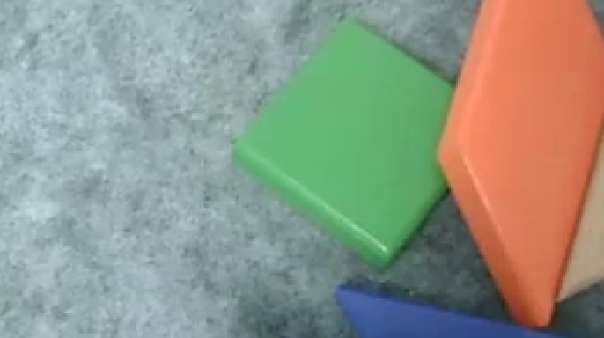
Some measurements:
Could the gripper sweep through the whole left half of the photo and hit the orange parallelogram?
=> no
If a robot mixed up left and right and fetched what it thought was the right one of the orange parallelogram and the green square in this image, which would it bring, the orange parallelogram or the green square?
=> the green square
